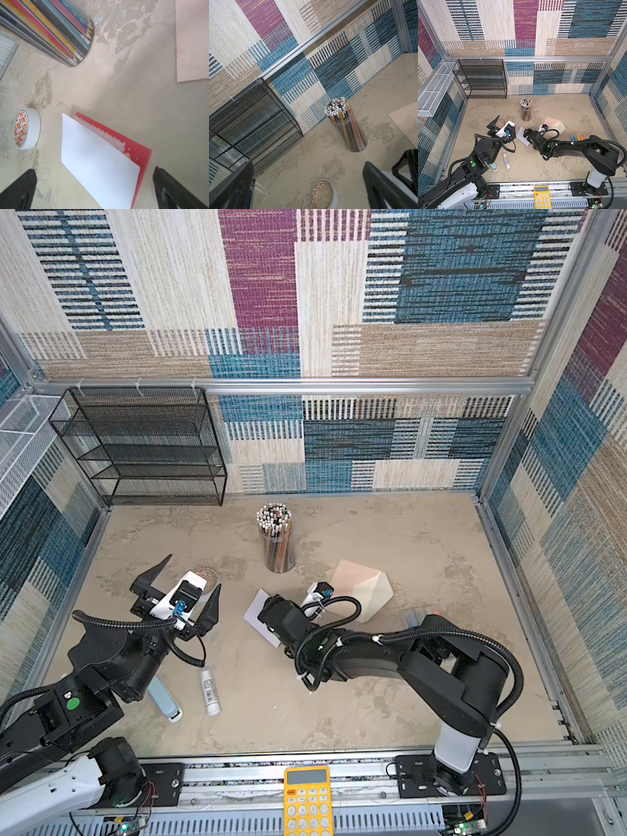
Q1. what's the forward distance to the folded red-and-white card letter seen at [100, 166] from the fingertips along the gripper's axis
(in m) Roughly is fine. Answer in a sentence.
A1. The approach-axis offset between the TCP and the folded red-and-white card letter seen at [100, 166] is 0.05 m.

